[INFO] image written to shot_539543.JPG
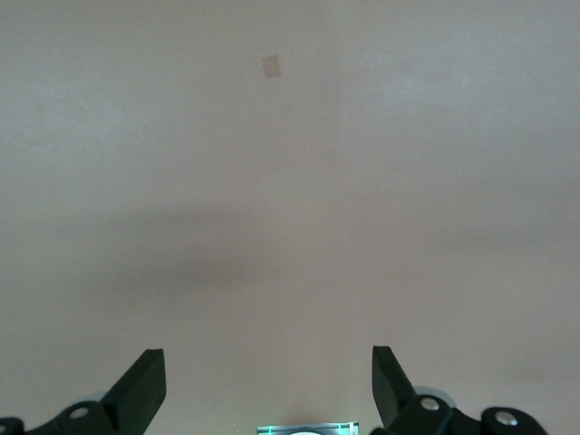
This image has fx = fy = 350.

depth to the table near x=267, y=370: 25.3 in
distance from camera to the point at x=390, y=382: 4.7 in
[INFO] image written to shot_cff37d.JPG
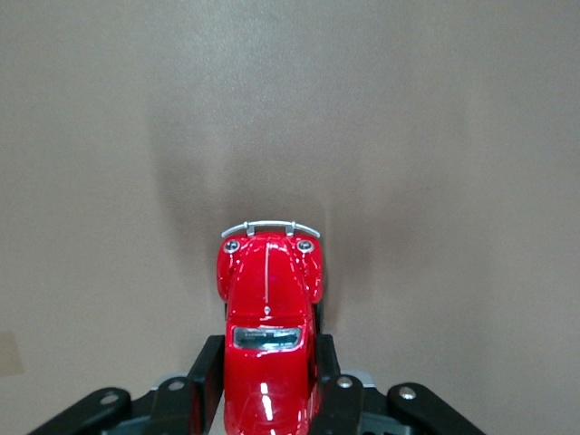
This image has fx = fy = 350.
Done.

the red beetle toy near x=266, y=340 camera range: 5.1 in
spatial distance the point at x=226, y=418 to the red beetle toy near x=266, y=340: 1.3 in
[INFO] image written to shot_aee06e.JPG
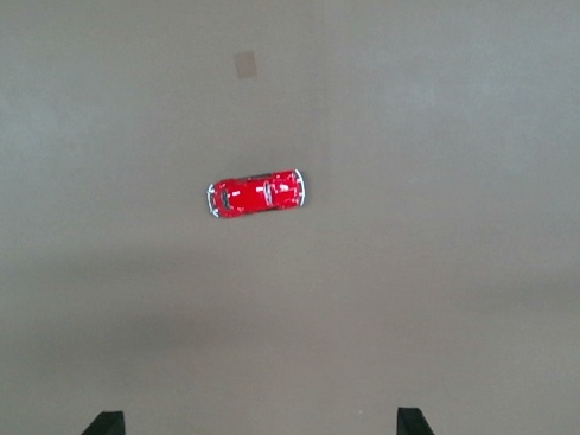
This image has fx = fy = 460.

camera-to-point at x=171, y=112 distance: 22.0 in
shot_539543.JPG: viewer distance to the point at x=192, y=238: 22.8 in
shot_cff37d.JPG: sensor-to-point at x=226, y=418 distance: 5.1 in
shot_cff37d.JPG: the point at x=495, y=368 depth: 6.6 in
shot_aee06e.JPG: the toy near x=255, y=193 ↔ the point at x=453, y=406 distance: 15.6 in
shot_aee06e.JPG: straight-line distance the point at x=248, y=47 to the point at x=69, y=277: 14.4 in
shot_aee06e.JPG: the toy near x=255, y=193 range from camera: 21.5 in
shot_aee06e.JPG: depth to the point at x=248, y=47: 21.6 in
